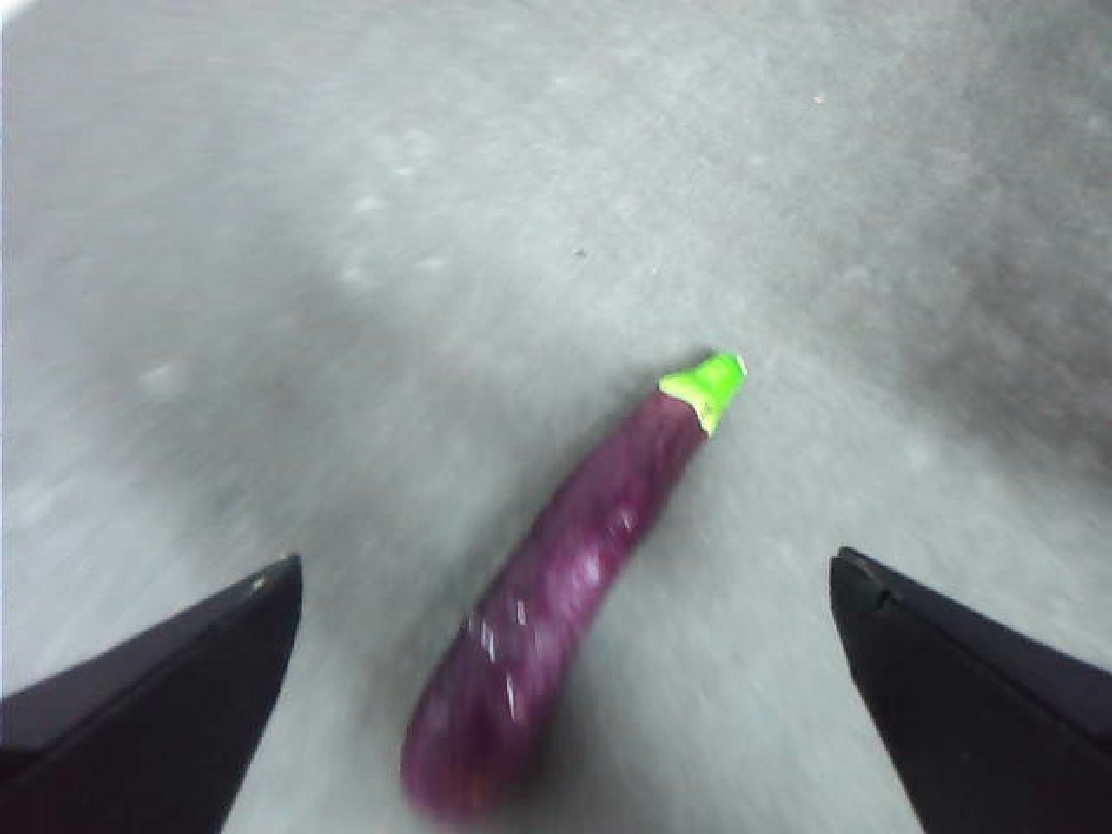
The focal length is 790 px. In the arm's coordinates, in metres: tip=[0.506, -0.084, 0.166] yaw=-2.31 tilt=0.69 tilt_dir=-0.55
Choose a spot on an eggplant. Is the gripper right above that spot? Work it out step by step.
Eggplant: at (556, 600)
Where the gripper would land: (637, 628)
Error right in the picture ≈ -0.021 m
Error up in the picture ≈ 0.007 m
Picture right, in the arm's axes = (cos(yaw), sin(yaw)) = (cos(-2.31), sin(-2.31)) = (-0.674, -0.739)
Picture up, in the arm's axes = (-sin(yaw), cos(yaw)) = (0.739, -0.674)
Move = error right · picture right + error up · picture up = -0.021 · (-0.674, -0.739) + 0.007 · (0.739, -0.674) = (0.019, 0.011) m
Target = tip + move = (0.506, -0.084) + (0.019, 0.011) = (0.525, -0.073) m
Length of the move = √(0.019² + 0.011²) = 0.022 m
Lined up (within 0.02 m)? 0.022 ≥ 0.02, so no
